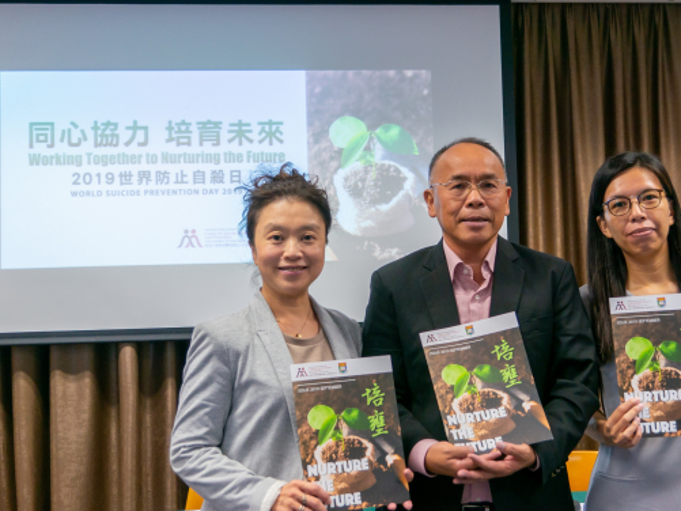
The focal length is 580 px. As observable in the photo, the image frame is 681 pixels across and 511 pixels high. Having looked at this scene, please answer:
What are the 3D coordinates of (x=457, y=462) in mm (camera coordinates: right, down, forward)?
(254, 450, 1241)

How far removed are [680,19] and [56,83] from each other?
364 cm

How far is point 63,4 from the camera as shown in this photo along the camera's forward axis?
3.15 metres

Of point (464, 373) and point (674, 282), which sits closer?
point (464, 373)

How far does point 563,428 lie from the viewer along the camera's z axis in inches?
50.7

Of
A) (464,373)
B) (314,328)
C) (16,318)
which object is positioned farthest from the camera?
(16,318)

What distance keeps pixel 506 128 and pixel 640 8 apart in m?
1.29

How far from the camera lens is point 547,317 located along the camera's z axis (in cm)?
139

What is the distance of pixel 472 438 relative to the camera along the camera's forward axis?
125 centimetres

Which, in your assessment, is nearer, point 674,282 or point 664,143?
point 674,282

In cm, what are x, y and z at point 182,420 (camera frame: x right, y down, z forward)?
(-37, 39, 139)

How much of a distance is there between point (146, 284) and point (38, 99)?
3.66 ft

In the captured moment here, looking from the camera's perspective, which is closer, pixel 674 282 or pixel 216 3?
pixel 674 282

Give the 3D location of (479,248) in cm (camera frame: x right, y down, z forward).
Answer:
(36, -2, 148)

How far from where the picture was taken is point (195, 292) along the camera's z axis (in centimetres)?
306

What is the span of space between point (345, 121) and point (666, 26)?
2131mm

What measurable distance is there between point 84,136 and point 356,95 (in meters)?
1.44

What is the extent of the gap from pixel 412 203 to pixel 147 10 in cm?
175

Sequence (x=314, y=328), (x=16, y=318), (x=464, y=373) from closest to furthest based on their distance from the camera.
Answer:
(x=464, y=373) < (x=314, y=328) < (x=16, y=318)

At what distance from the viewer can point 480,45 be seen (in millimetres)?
3165

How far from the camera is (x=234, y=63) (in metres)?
3.13

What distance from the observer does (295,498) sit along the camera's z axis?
1.23 metres

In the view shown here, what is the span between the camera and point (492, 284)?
1451 millimetres
